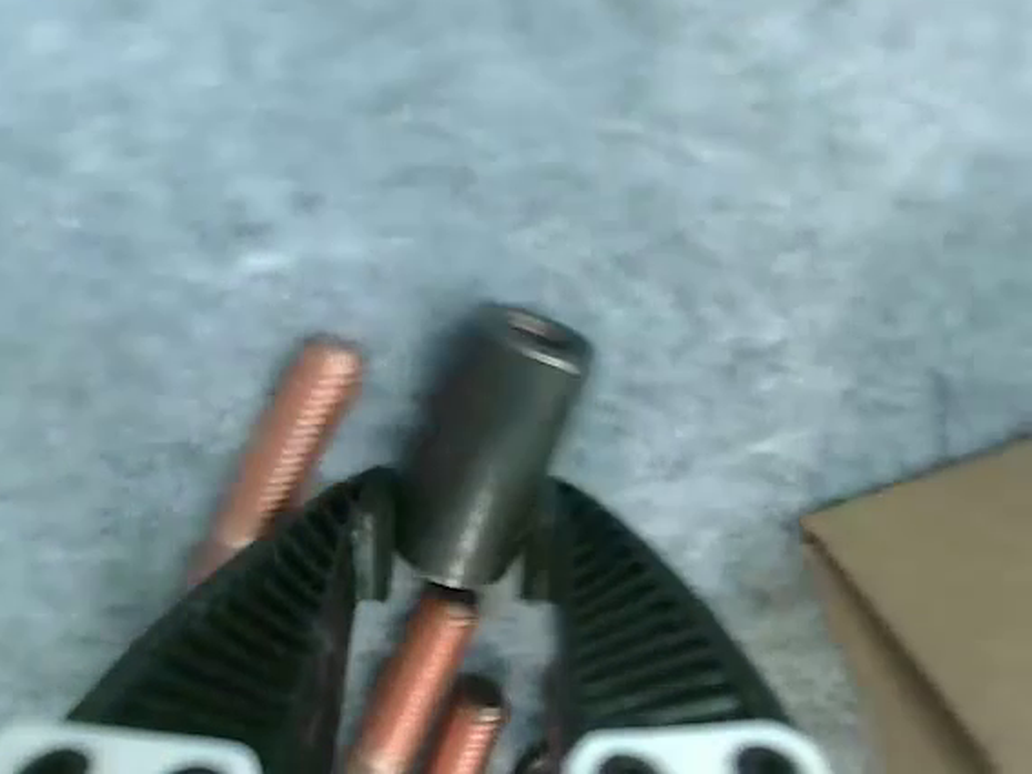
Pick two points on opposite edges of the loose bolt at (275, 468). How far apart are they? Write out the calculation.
Real size ~ 1.1 cm
Endpoints: (240, 451), (310, 485)
Size in pixels = sqrt((310 - 240)**2 + (485 - 451)**2) = 78 px
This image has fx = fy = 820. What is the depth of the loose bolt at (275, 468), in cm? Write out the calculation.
Depth = focal length * real size / size in pixels = 820 * 1.1 / 78 = 11.6 cm
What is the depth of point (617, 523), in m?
0.106
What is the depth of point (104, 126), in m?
0.103
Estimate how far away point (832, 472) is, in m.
0.118
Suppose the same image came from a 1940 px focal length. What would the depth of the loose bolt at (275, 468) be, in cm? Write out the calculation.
Depth = focal length * real size / size in pixels = 1940 * 1.1 / 78 = 27.4 cm
